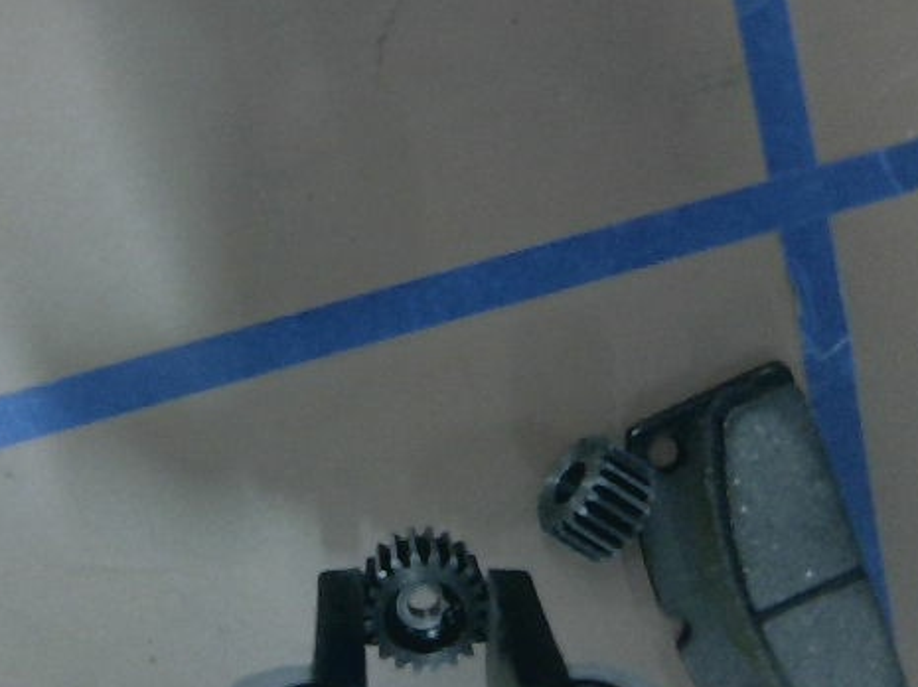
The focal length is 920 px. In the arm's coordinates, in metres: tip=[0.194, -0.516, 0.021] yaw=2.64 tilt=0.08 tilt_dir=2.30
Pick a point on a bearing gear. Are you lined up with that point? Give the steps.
Bearing gear: pixel (423, 581)
Going straight down, the gripper lands at: (405, 565)
Error right in the image ≈ -0.001 m
Error up in the image ≈ 0.013 m
Image right, in the arm's axes = (cos(yaw), sin(yaw)) = (cos(2.64), sin(2.64)) = (-0.877, 0.481)
Image up, in the arm's axes = (-sin(yaw), cos(yaw)) = (-0.481, -0.877)
Move = error right * image right + error up * image up = -0.001 * (-0.877, 0.481) + 0.013 * (-0.481, -0.877) = (-0.005, -0.012) m
Goal = tip + move = (0.194, -0.516) + (-0.005, -0.012) = (0.189, -0.528) m
Distance to move = sqrt((-0.005)^2 + (-0.012)^2) = 0.013 m
Lined up (within 0.02 m)? 0.013 < 0.02, so yes
